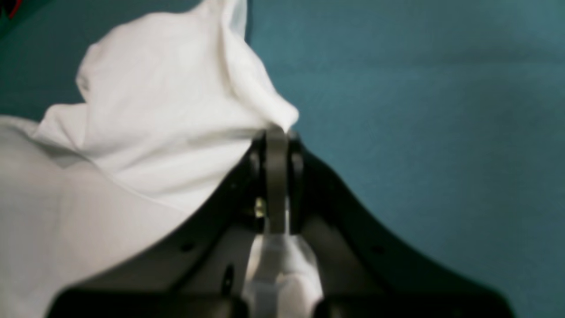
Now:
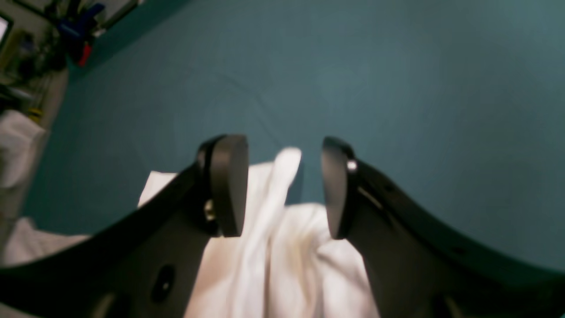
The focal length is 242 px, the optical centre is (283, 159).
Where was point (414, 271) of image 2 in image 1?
on the gripper
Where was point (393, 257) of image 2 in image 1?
on the gripper
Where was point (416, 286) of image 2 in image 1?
on the gripper
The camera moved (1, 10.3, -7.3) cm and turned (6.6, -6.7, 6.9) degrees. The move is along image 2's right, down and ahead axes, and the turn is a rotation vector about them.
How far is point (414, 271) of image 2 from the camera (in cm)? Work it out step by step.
Match in image 1: it moves with the camera, so can't triangulate
Depth ≈ 6.0 cm
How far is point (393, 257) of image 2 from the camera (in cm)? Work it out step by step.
Match in image 1: it moves with the camera, so can't triangulate
Depth ≈ 6.7 cm
